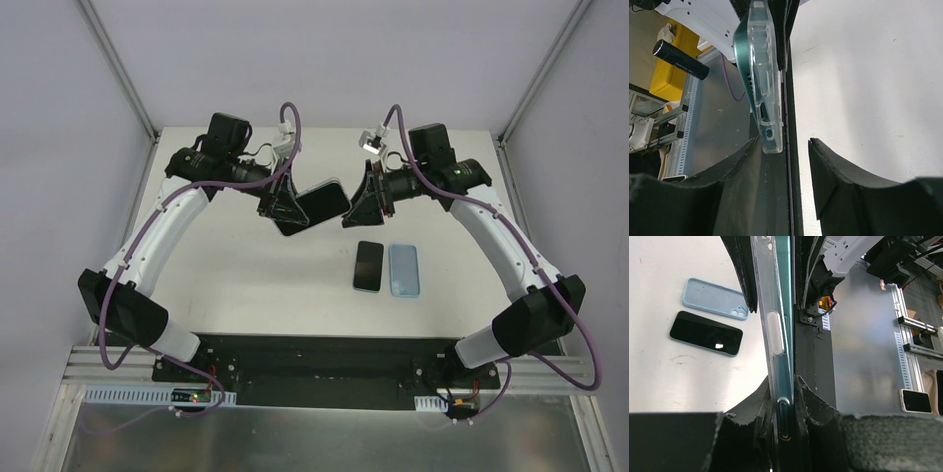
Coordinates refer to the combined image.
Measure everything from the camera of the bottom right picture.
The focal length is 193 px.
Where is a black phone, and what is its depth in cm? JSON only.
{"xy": [706, 332], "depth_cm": 42.7}
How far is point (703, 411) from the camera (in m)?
0.390
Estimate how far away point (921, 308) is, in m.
2.364
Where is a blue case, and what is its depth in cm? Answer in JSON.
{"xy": [714, 299], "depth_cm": 45.7}
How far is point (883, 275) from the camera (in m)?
0.804
